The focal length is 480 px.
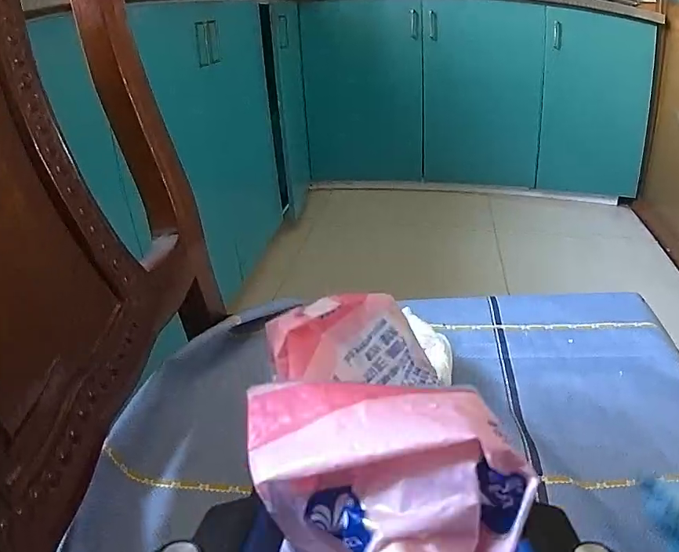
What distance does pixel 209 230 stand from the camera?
1039 mm

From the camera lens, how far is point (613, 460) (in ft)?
0.808

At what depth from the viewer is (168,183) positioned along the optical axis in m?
0.356

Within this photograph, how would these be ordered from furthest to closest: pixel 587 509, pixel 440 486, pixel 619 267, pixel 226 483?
pixel 619 267, pixel 226 483, pixel 587 509, pixel 440 486

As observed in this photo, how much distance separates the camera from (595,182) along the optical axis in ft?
5.348

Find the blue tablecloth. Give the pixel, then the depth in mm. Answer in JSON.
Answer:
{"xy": [599, 374], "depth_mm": 313}

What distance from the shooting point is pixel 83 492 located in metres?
0.202

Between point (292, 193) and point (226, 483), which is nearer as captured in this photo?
point (226, 483)

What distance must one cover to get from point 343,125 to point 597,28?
988 millimetres

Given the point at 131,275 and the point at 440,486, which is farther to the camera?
the point at 131,275

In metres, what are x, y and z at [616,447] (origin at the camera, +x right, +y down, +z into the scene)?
(0.176, 0.105, 0.255)

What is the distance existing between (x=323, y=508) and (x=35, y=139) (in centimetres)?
24.3

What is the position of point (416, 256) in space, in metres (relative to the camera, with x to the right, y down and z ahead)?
(0.223, -0.060, 1.391)

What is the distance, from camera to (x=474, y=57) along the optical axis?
1497 mm

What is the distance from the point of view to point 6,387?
177 millimetres

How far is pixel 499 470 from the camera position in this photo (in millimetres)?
81

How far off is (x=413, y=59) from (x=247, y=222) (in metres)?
0.832

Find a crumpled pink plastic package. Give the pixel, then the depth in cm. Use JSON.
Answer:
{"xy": [379, 491], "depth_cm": 8.3}

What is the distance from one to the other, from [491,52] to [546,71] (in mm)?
206
